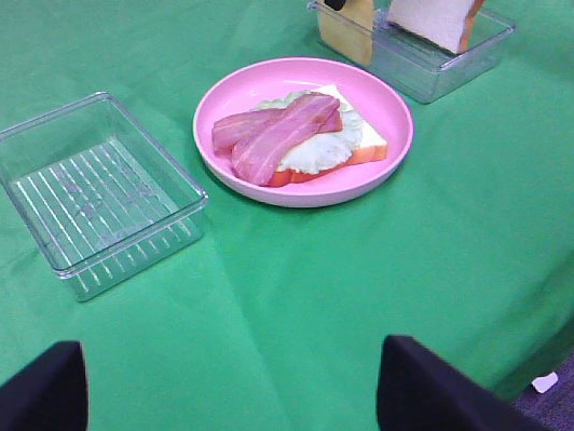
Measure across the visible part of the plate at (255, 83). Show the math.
True span ~ 20.8 cm
Edges: (193, 132), (412, 132)
Span in pixels = 412 - 193 = 219 px
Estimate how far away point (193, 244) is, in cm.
46.2
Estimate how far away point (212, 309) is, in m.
0.418
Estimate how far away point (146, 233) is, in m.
0.413
